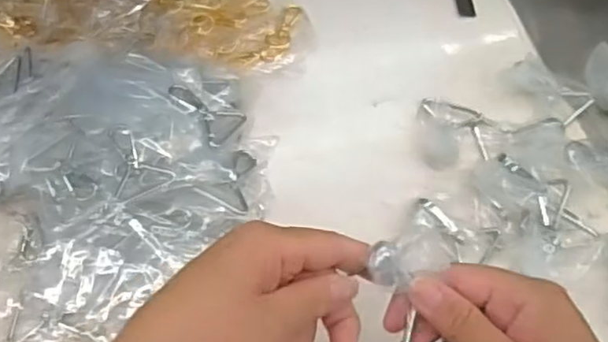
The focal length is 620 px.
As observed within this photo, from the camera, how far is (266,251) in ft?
1.10

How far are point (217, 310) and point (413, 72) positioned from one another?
327mm

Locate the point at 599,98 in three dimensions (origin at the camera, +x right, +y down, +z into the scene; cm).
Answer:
(23.2, -6.0, 54.9)

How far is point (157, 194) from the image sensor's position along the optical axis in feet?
1.42

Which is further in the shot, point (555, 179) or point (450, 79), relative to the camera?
point (450, 79)

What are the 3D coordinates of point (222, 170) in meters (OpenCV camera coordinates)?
(-0.061, -0.001, 0.450)

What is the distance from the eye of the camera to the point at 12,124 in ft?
1.46

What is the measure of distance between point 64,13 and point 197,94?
0.15m

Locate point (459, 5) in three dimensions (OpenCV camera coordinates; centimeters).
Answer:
(13.9, -15.5, 60.1)

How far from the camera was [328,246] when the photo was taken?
36.0 centimetres

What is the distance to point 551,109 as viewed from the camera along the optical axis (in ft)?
1.80

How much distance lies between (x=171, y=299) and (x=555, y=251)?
11.27 inches

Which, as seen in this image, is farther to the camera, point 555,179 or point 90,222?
point 555,179

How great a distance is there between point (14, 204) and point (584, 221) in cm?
43.1

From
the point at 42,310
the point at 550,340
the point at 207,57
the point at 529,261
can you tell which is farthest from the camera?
the point at 207,57

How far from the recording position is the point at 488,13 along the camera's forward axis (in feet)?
1.96

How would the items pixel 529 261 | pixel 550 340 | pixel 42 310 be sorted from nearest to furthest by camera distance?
1. pixel 550 340
2. pixel 42 310
3. pixel 529 261

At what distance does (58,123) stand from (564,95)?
1.348 ft

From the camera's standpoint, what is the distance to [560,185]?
500 mm

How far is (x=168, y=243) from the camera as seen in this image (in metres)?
0.43

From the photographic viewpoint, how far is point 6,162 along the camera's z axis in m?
0.44

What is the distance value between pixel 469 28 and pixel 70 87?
360 mm

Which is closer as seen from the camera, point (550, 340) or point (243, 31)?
point (550, 340)
